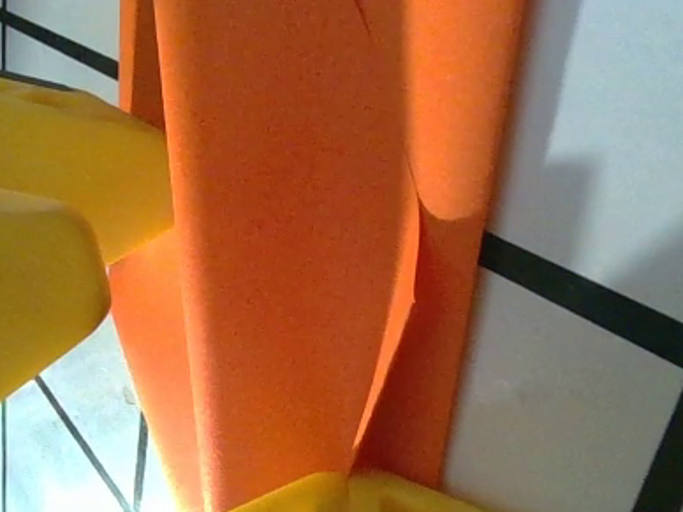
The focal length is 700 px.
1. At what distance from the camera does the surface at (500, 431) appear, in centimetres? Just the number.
8.0
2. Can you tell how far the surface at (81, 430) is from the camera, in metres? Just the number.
0.184
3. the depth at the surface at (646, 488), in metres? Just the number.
0.067
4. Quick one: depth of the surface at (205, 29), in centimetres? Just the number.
9.3
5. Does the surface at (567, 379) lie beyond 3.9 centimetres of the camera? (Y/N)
Y.
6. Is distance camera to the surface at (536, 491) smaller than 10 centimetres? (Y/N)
Y.
